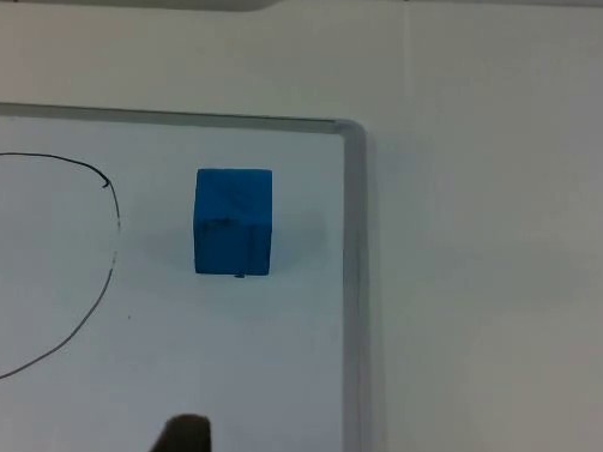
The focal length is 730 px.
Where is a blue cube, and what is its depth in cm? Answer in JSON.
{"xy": [234, 198], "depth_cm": 45.8}
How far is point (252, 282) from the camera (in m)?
0.479
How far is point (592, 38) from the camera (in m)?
0.665
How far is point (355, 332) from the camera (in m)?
0.453
